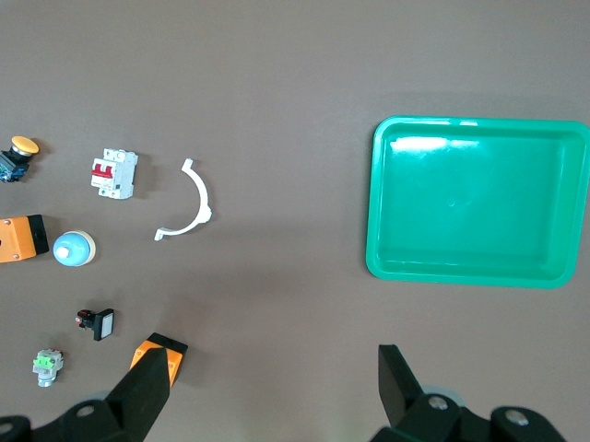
Could you estimate how far the spot at pixel (17, 285) is from the camera (mm)? Answer: 665 mm
Range to the spot at pixel (185, 65) (mm)? Answer: 587 mm
Which is the closer of the two, the spot at pixel (268, 76) or the spot at pixel (35, 415)? Answer: the spot at pixel (268, 76)
